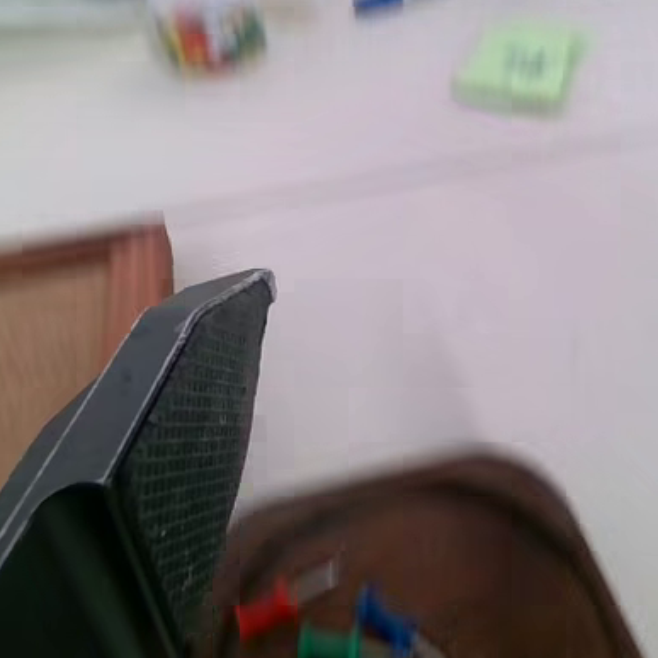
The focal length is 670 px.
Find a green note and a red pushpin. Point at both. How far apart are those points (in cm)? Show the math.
Green note: at (522, 65), depth ≈ 34.6 cm
Red pushpin: at (260, 616), depth ≈ 14.1 cm
Gap in the image plane ≈ 19.8 cm
Depth gap = 34.6 − 14.1 = 20.5 cm
Distance = √(gap in the image plane² + depth gap²) = √(19.8² + 20.5²) = 28.5 cm
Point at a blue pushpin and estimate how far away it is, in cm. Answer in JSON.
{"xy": [397, 629], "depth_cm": 13.9}
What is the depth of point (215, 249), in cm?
23.9
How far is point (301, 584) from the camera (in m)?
0.146
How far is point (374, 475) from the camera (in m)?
0.167
